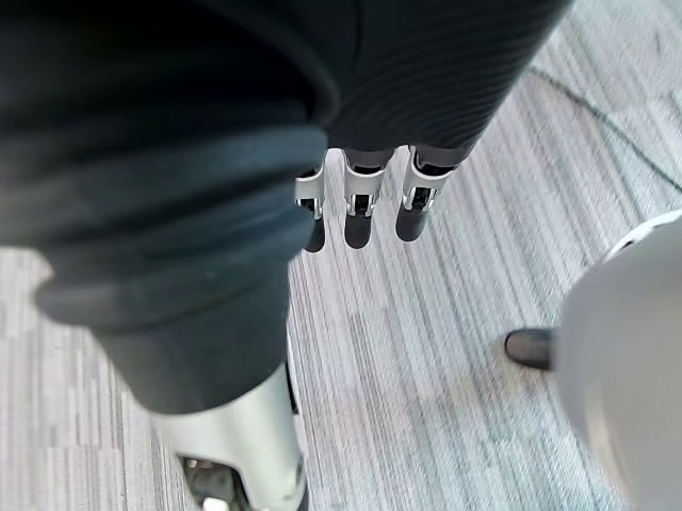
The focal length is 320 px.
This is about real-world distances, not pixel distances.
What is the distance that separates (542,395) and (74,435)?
111.8 cm

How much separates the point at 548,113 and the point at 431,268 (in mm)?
316

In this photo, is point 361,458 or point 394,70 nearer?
point 394,70

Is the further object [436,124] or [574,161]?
[574,161]

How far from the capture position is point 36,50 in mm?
40

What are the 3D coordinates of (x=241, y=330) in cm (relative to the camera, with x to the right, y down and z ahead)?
(-1.8, 1.2, 6.3)

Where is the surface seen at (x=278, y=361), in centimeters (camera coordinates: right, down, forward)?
(-1.3, 2.1, 7.4)

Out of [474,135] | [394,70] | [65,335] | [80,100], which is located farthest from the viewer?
[65,335]

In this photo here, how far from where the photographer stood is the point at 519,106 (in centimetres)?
54.8

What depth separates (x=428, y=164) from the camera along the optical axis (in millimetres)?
124

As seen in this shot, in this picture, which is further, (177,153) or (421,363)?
(421,363)

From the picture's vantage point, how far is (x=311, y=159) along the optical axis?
0.222 ft

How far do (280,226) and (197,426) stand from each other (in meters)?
0.04

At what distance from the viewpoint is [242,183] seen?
0.180 ft

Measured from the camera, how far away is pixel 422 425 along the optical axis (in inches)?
21.42

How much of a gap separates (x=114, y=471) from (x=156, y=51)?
105.4 centimetres

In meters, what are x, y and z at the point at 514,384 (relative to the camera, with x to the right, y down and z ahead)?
(0.283, 0.182, 0.508)

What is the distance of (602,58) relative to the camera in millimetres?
508

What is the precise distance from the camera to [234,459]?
69mm

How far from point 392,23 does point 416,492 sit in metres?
0.65

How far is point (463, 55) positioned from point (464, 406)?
1.861 ft

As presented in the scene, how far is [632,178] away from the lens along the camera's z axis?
481 mm

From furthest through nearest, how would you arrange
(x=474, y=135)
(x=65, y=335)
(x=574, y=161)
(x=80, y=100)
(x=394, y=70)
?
(x=65, y=335) > (x=574, y=161) > (x=474, y=135) > (x=394, y=70) > (x=80, y=100)
